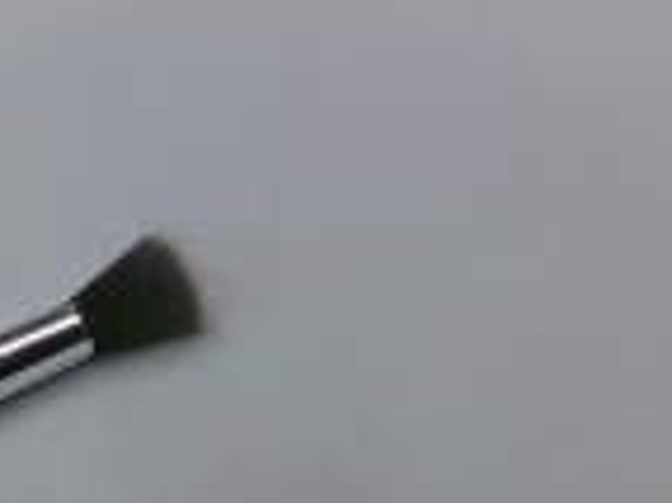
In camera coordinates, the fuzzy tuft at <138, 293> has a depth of 0.235m.
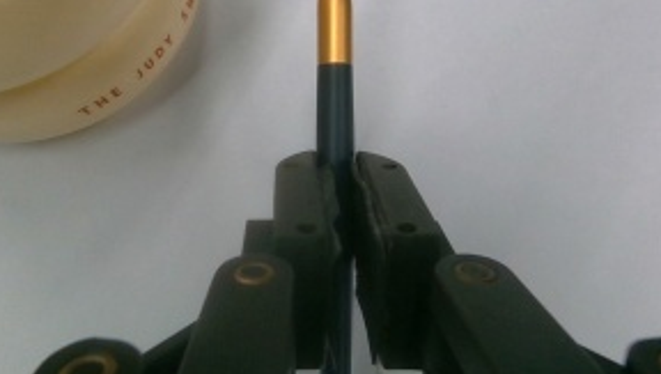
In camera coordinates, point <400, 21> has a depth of 0.159m.
